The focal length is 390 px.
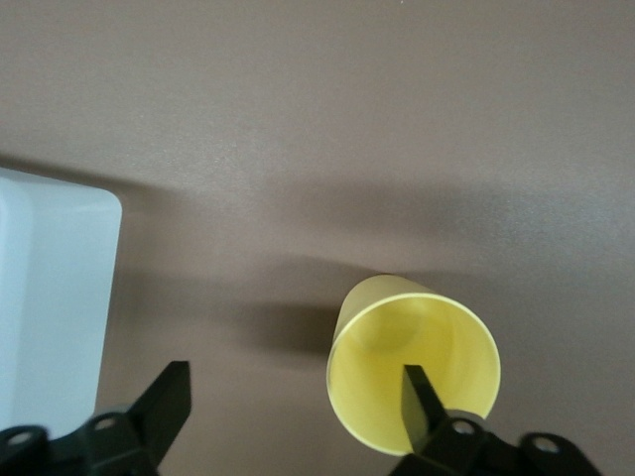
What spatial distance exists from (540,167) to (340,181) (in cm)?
12.4

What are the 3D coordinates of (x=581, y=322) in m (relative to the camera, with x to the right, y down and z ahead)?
(0.171, 0.053, 0.249)

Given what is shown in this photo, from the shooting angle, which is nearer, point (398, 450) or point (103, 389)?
point (398, 450)

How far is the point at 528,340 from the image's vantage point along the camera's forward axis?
0.25 meters

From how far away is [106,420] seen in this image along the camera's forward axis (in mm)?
107

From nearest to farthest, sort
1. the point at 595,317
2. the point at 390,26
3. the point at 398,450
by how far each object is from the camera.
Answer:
the point at 398,450 < the point at 390,26 < the point at 595,317

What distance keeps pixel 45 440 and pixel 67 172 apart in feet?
0.60

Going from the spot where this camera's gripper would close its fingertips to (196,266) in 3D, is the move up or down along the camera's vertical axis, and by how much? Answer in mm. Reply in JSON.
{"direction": "up", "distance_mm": 47}

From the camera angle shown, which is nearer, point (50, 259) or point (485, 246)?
point (50, 259)

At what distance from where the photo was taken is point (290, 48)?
22.6cm

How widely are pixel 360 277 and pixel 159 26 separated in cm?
19.2

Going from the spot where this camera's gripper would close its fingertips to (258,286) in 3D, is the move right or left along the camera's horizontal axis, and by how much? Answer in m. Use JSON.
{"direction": "left", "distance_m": 0.029}

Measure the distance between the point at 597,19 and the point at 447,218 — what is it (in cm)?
14.4

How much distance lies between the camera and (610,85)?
0.23m

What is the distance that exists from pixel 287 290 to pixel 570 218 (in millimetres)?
184

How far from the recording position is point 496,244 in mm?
242

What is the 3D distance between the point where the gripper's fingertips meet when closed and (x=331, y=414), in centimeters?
10.7

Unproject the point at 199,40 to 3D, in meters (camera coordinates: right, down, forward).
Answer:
(-0.071, -0.119, 0.225)

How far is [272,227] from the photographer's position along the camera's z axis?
23.9 cm

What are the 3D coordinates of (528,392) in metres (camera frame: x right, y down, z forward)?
(0.139, 0.100, 0.255)

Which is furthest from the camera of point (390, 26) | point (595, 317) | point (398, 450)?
point (595, 317)

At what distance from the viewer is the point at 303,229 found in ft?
0.79

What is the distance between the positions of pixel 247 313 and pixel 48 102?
175 millimetres

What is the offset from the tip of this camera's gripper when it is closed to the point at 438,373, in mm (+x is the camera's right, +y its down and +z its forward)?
(76, 11, 50)

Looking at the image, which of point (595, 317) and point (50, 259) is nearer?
point (50, 259)

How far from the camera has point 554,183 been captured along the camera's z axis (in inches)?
9.34

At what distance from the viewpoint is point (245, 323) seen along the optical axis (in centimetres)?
24.7
